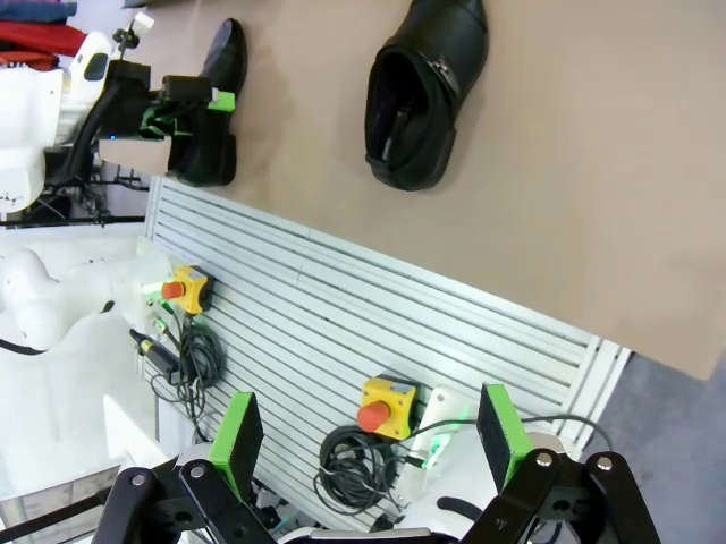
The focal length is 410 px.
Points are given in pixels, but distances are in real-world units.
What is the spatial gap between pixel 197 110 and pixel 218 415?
0.687m

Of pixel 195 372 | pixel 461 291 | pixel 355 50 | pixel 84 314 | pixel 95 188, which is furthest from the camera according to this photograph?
pixel 95 188

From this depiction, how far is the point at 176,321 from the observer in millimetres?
869

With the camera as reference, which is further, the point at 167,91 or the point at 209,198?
the point at 209,198

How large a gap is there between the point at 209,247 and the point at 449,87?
25.33 inches

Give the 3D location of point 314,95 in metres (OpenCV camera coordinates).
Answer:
(-0.063, -0.239, 0.500)

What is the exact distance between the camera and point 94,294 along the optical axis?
0.728 m

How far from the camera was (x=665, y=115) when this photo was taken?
30.2 cm

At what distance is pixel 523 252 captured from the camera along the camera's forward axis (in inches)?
15.67

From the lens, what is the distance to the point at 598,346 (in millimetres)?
485

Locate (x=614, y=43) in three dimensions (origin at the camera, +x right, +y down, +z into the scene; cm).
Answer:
(25.4, -23.9, 31.4)

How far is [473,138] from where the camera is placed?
1.340 ft

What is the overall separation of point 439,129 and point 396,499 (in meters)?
0.590

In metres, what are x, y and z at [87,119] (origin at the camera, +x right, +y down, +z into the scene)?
(-0.293, -0.170, 0.348)

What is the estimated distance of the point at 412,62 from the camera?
340 mm

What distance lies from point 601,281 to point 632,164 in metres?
0.120

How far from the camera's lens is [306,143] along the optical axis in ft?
1.689

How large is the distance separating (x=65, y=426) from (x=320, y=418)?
5.759 ft

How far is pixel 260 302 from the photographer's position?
0.776m

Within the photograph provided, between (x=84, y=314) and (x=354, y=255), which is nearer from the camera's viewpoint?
(x=354, y=255)

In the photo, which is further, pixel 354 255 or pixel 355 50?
pixel 354 255

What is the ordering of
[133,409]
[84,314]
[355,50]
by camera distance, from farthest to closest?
[133,409], [84,314], [355,50]

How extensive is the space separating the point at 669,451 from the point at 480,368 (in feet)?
3.537
